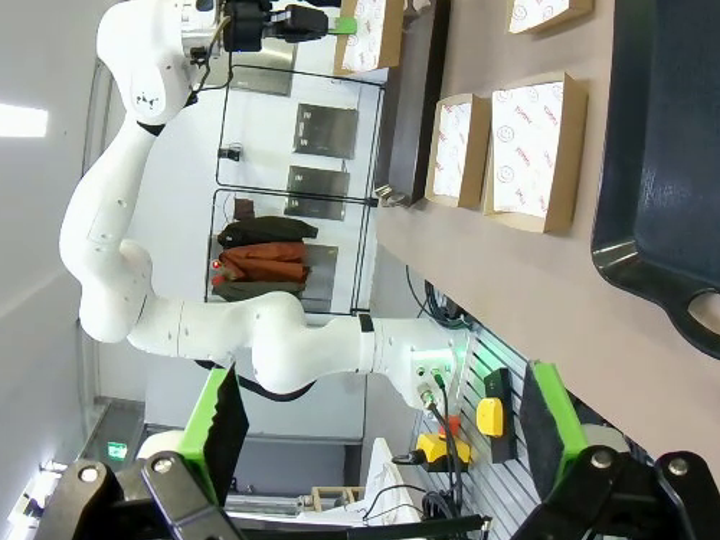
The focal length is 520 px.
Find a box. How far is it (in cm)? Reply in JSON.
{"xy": [470, 160], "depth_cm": 63.5}
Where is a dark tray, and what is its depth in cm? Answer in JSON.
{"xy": [716, 189], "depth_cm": 27.6}
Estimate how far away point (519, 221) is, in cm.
50.9
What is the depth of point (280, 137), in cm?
431.7
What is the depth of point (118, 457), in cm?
408.1
